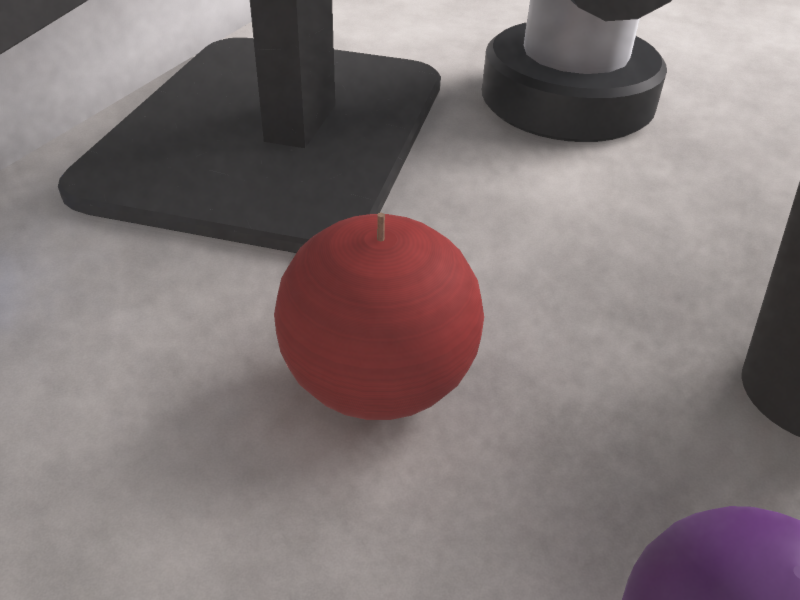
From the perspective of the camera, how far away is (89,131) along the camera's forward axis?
17.82 inches

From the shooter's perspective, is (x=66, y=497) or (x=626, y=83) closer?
(x=66, y=497)

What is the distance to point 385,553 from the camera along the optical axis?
0.249 meters

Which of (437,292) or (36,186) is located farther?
(36,186)

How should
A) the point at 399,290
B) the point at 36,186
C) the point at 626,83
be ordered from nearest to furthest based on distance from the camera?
the point at 399,290 → the point at 36,186 → the point at 626,83

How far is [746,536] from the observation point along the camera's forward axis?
18.6 centimetres

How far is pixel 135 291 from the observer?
34.4cm

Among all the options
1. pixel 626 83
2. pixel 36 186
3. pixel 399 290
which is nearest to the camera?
pixel 399 290

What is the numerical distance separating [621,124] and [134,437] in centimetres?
32.9

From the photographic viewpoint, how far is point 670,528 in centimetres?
20.6

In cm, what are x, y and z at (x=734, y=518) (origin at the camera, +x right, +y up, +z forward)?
(8.6, -5.6, 19.4)

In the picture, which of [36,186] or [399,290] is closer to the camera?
[399,290]

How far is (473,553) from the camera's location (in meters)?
0.250

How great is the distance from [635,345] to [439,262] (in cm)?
11.7

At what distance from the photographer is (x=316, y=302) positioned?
0.251 meters

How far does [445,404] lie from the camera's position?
11.76 inches

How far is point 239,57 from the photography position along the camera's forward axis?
0.514 metres

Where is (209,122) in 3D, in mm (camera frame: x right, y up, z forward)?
(-113, 105, 445)

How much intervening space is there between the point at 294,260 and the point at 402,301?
0.156 ft

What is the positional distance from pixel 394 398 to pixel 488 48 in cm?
30.5

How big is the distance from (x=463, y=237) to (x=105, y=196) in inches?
7.23

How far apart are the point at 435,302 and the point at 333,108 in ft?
0.815

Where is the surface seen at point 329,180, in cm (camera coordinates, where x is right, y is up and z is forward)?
(-3.8, 6.4, 40.1)
